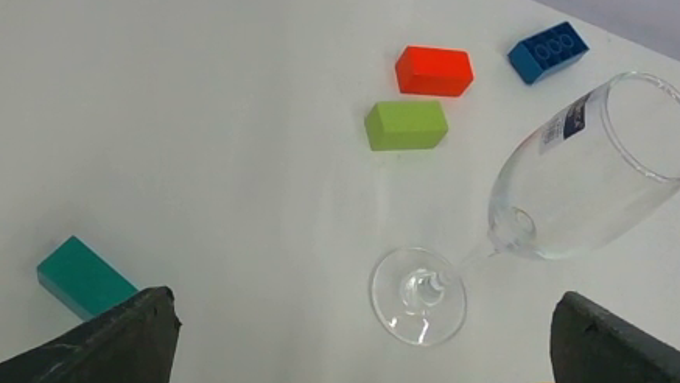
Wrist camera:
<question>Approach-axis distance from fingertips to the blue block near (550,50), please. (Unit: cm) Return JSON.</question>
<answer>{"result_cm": 37.3}</answer>
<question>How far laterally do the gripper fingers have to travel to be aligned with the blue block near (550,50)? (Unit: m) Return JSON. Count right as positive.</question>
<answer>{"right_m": 0.155}</answer>
